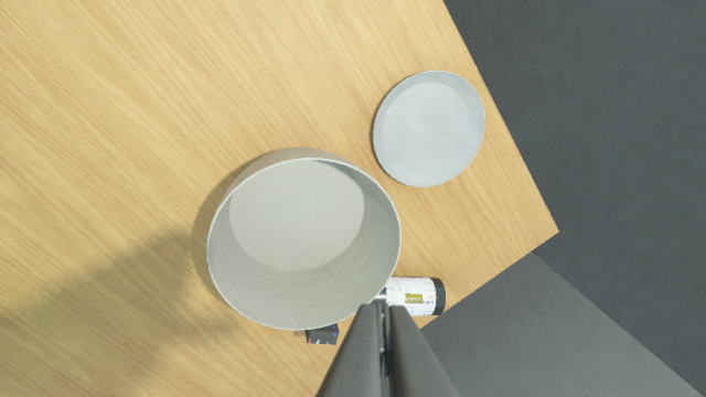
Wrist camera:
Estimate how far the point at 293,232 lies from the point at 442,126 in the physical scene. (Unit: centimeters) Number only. 23.4
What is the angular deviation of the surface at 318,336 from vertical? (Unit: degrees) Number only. 88
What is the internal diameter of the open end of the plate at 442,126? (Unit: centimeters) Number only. 14.4
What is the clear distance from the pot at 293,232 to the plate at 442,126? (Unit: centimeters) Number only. 2.8
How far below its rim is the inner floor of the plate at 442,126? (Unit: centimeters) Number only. 1.4
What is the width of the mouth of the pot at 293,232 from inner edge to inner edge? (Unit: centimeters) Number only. 20.6
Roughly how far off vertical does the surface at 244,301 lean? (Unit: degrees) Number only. 6
